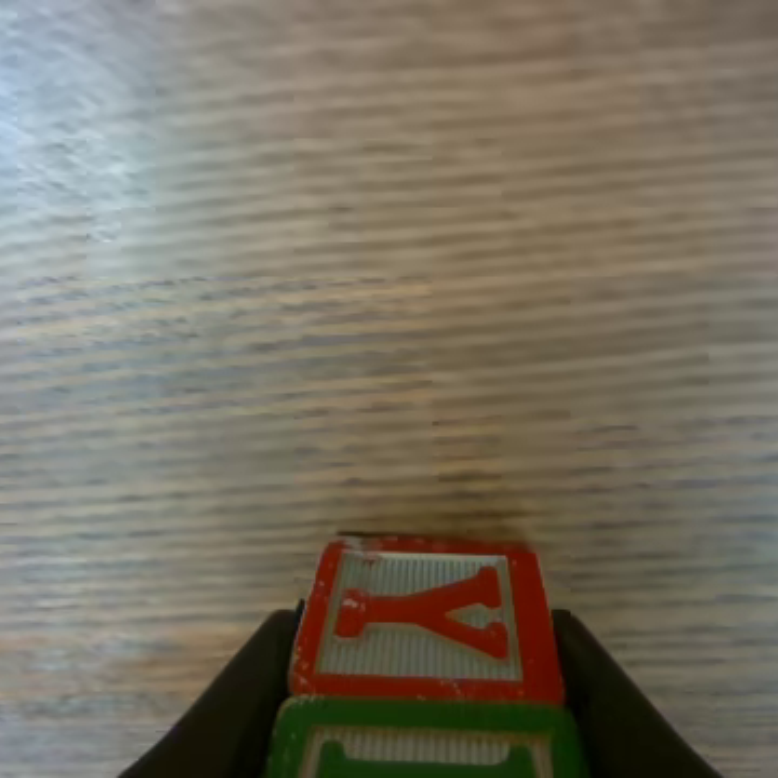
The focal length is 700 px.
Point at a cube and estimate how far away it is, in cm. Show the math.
Pixel: (424, 627)
Opposite edges: (302, 616), (548, 621)
Size in the image = sqrt((548 - 302)**2 + (621 - 616)**2) = 246 px
Actual size ~ 2.9 cm
Distance = focal length * actual size / size in the image = 700 * 2.9 / 246 = 8.3 cm
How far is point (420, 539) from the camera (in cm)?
9.9
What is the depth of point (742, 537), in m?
0.099
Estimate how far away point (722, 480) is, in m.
0.096
